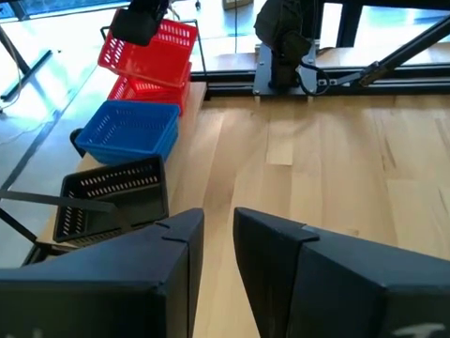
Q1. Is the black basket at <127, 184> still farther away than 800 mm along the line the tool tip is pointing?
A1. No

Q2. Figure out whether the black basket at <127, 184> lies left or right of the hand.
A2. left

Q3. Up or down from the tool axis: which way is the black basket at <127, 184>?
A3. Down

